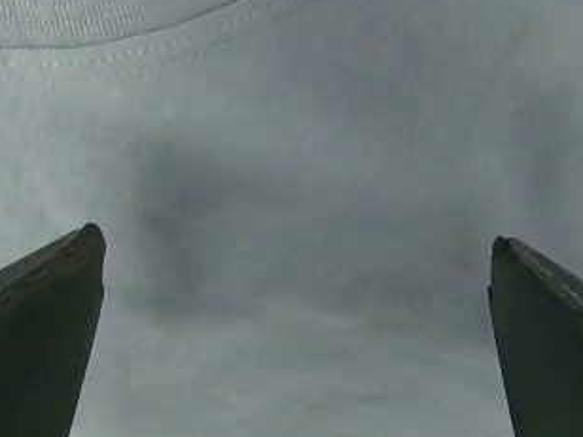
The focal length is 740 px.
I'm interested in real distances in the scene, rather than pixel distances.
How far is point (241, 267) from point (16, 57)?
72 millimetres

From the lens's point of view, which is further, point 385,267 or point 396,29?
point 385,267

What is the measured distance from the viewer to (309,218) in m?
0.181

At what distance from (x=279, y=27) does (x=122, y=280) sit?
74mm

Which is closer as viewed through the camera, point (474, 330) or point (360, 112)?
point (360, 112)

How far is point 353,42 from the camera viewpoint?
6.45 inches

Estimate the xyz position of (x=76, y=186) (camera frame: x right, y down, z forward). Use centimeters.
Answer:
(-5.0, -0.8, 17.6)

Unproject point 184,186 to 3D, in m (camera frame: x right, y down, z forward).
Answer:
(-0.025, -0.008, 0.177)

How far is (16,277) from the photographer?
0.391 feet

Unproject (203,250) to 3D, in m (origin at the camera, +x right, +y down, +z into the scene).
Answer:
(-0.021, 0.008, 0.184)

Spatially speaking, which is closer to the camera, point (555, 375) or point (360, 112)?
point (555, 375)

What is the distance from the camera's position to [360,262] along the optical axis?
186 mm

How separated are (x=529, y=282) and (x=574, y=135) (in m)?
0.067

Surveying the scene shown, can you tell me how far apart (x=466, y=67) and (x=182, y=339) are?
98 mm

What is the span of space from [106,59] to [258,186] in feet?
0.148

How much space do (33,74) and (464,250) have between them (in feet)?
0.363

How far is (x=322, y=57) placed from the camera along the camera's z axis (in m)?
0.165

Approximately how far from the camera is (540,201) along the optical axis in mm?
181

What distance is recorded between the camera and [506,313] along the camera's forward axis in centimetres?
13.9

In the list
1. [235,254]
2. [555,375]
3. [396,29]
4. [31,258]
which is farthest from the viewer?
[235,254]

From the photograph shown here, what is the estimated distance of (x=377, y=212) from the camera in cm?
18.1

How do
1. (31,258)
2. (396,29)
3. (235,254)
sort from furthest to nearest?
(235,254)
(396,29)
(31,258)

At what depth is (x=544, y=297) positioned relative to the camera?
4.46 inches
